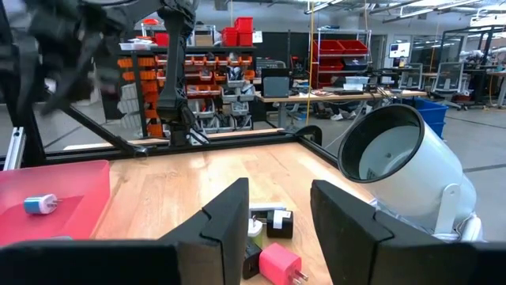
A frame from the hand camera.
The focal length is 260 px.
> What is the projected distance from the fingertips to the pink-red plug at (280,264) along the approach direction (centimetres)? Reply in plain English.
To be level with the pink-red plug at (280,264), the gripper must still advance 12.1cm.
> In which direction and by how much should the end effector translate sideways to align with the pink-red plug at (280,264) (centimetres)? Reply in plain English.
I need to move sideways to line up with the pink-red plug at (280,264), and the move is 1.8cm to the right.
